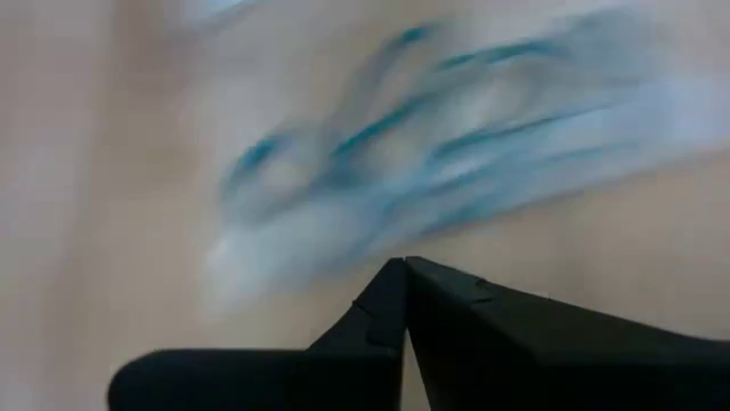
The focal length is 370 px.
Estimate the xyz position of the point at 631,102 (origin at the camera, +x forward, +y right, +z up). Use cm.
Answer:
(10.9, 7.8, 3.1)

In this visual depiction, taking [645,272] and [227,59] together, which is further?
[227,59]

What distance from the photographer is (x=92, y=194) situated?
133mm

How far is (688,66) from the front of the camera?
0.356 feet

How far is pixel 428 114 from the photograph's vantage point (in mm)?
119

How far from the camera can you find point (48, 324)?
4.84 inches

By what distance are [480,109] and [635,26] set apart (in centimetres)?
5.4

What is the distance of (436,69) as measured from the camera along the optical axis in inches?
4.81

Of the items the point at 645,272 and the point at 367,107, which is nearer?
the point at 645,272

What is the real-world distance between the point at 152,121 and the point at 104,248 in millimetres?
48

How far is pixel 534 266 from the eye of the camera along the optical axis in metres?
0.10

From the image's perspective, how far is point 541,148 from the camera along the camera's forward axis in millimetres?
110

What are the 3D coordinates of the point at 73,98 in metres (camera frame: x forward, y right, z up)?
(0.146, -0.117, 0.043)

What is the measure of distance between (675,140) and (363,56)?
3.85 inches

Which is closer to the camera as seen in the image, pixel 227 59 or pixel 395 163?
pixel 395 163

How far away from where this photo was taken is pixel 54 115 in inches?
5.72

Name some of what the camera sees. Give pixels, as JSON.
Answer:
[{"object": "teal bands", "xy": [376, 126]}]

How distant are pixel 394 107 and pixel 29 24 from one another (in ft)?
0.55
